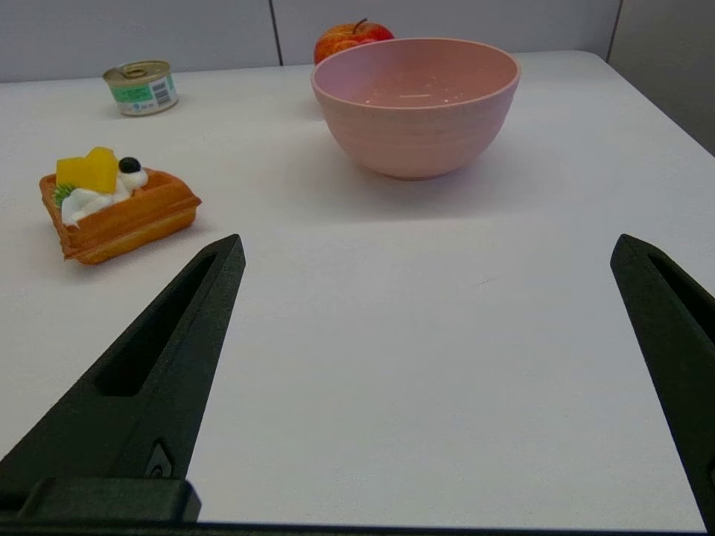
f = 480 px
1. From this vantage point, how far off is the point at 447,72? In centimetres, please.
44.2cm
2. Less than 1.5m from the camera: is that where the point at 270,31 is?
yes
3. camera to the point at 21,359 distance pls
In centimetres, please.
28.3cm
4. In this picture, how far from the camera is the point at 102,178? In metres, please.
0.330m
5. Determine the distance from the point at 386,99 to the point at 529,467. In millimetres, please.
363mm
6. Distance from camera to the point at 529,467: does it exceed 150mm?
yes
